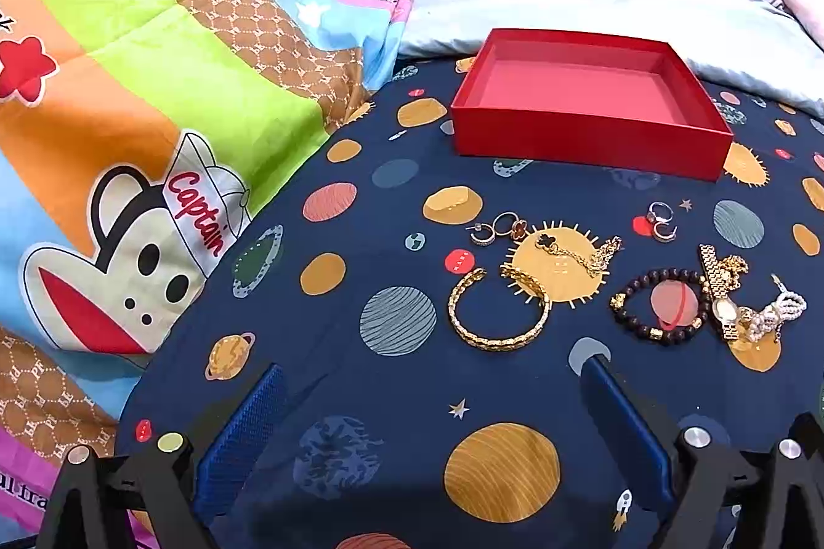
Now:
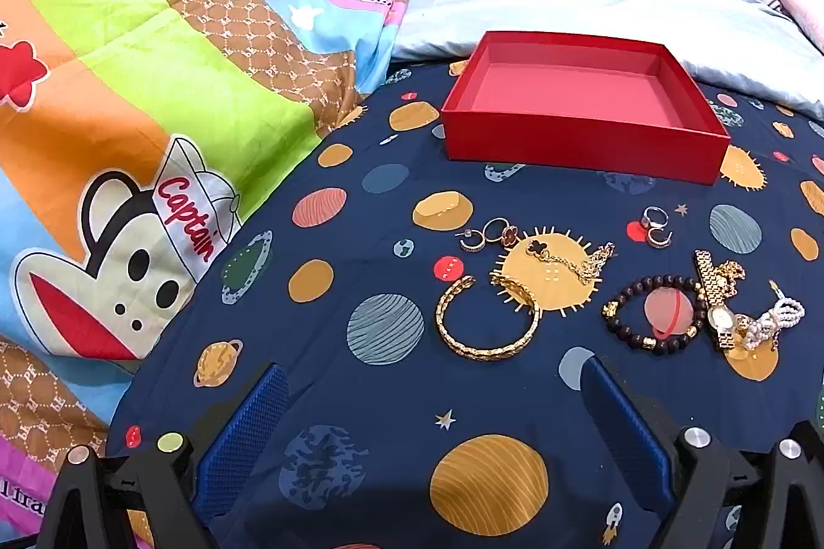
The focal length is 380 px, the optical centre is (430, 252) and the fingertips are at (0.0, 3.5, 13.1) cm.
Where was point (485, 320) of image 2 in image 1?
[496, 311]
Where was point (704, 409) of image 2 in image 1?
[708, 399]
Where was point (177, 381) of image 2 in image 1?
[188, 375]
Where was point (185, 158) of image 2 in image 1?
[195, 153]
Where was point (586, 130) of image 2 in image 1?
[592, 126]
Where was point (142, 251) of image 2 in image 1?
[152, 246]
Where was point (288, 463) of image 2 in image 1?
[302, 454]
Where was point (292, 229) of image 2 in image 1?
[302, 224]
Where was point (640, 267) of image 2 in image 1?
[646, 260]
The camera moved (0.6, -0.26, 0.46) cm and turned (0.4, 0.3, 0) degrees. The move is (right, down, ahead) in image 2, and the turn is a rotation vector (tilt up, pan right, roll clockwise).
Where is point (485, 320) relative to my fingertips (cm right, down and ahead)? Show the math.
In image 1: (496, 311)
Lens distortion: small
Without the rotation = (496, 311) rotated by (-0.4, -0.3, 0) degrees = (494, 314)
Parallax in x = 494 - 485 = 9 px, too small to triangulate
Estimated depth ~ 21.8 cm
Right of the camera = (x - centre x) * depth / focal length = (485 - 430) * 21.8 / 380 = 3.2 cm
Down from the camera = (y - centre y) * depth / focal length = (320 - 252) * 21.8 / 380 = 3.9 cm
From the fingertips = (right, down, depth) - fingertips = (3.2, 3.9, 21.8) - (0.0, 3.5, 13.1) = (3.2, 0.4, 8.7) cm
Between the fingers? no
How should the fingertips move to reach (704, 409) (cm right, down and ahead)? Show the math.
In image 1: (708, 399)
Lens distortion: too large to triangulate
Estimated depth ~ 15.4 cm
Right of the camera ~ 14.9 cm
Down from the camera ~ 8.6 cm
From the fingertips = (right, down, depth) - fingertips = (14.9, 8.6, 15.4) - (0.0, 3.5, 13.1) = (14.9, 5.1, 2.3) cm
Between the fingers? no
